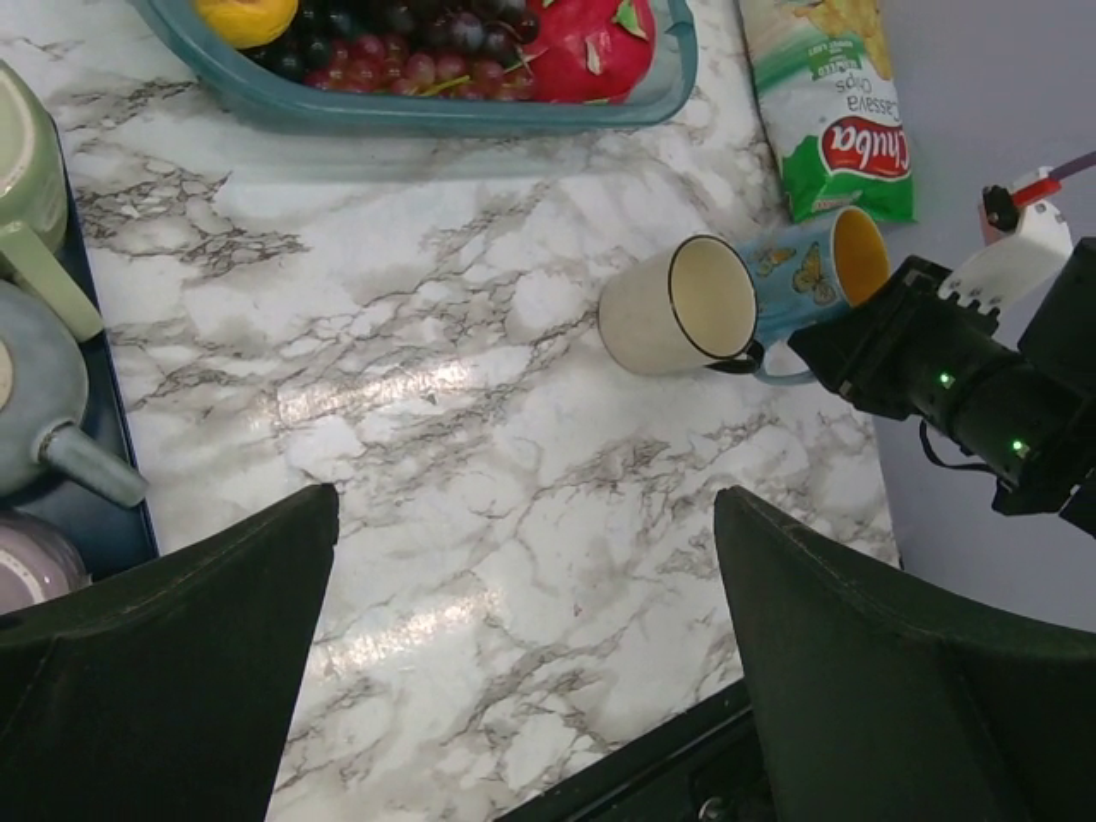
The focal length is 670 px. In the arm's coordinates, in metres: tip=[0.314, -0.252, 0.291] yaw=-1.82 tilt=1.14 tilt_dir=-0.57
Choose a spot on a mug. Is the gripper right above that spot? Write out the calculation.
Mug: at (31, 170)
Where the gripper would land: (268, 522)
Error right in the picture ≈ -0.114 m
Error up in the picture ≈ 0.134 m
Picture right, in the arm's axes = (cos(yaw), sin(yaw)) = (cos(-1.82), sin(-1.82)) = (-0.247, -0.969)
Picture up, in the arm's axes = (-sin(yaw), cos(yaw)) = (0.969, -0.247)
Move = error right * picture right + error up * picture up = -0.114 * (-0.247, -0.969) + 0.134 * (0.969, -0.247) = (0.158, 0.077) m
Target = tip + move = (0.314, -0.252) + (0.158, 0.077) = (0.472, -0.175) m
Length of the move = sqrt(0.158^2 + 0.077^2) = 0.176 m
Lined up (within 0.02 m)? 0.176 >= 0.02, so no
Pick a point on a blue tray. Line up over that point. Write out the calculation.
Blue tray: at (112, 538)
Where the gripper would land: (268, 522)
Error right in the picture ≈ -0.074 m
Error up in the picture ≈ -0.009 m
Picture right, in the arm's axes = (cos(yaw), sin(yaw)) = (cos(-1.82), sin(-1.82)) = (-0.247, -0.969)
Picture up, in the arm's axes = (-sin(yaw), cos(yaw)) = (0.969, -0.247)
Move = error right * picture right + error up * picture up = -0.074 * (-0.247, -0.969) + (-0.009) * (0.969, -0.247) = (0.010, 0.074) m
Target = tip + move = (0.314, -0.252) + (0.010, 0.074) = (0.324, -0.178) m
Length of the move = sqrt(0.010^2 + 0.074^2) = 0.075 m
Lined up before the move (within 0.02 m)? 0.075 >= 0.02, so no
